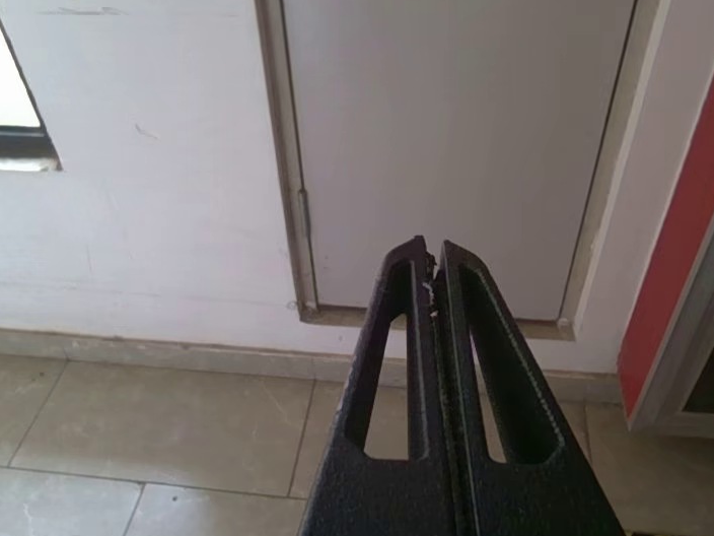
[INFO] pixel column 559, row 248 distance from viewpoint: 1.22 m
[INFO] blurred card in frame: 0
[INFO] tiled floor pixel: column 26, row 485
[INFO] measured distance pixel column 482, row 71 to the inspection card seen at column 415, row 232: Not in the image
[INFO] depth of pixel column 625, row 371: 1.25 m
